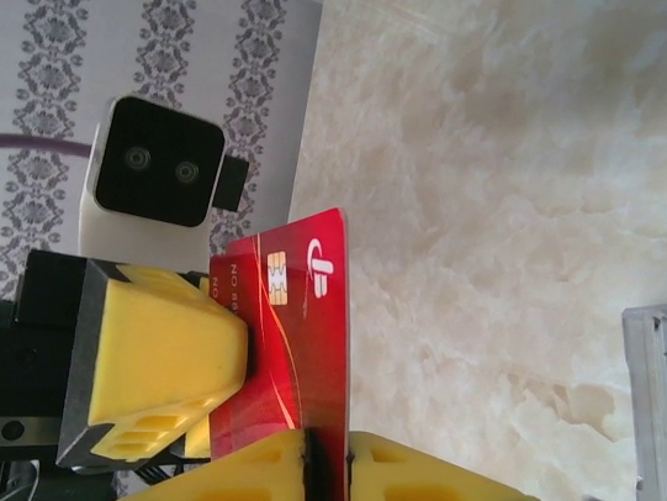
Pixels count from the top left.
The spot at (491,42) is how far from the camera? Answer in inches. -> 15.5
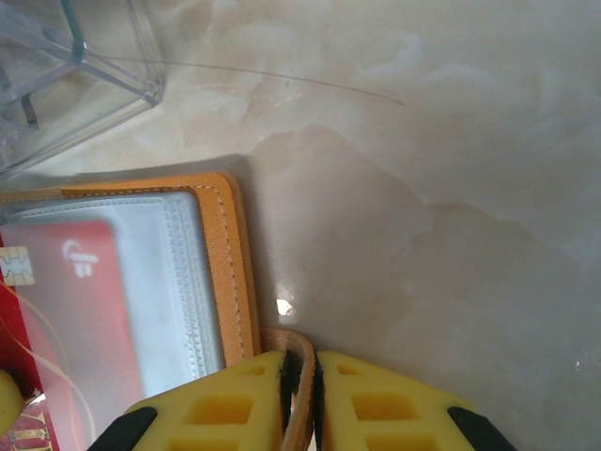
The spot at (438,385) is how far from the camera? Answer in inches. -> 3.2
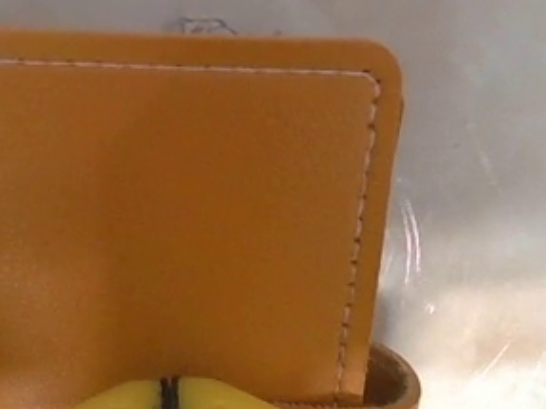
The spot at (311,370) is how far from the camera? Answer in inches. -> 3.9
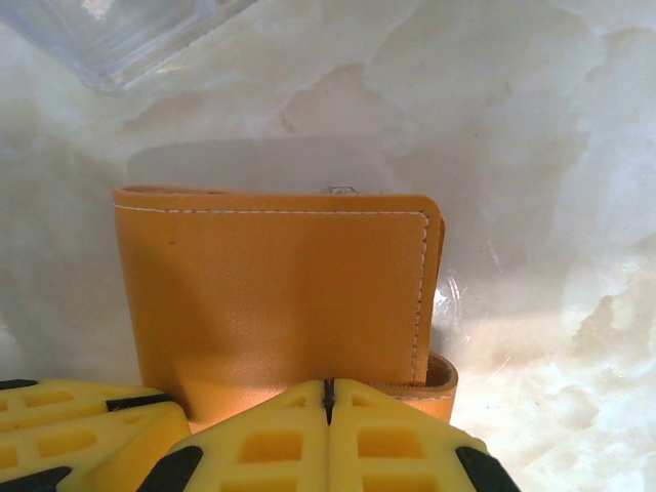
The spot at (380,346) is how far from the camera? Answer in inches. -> 3.7
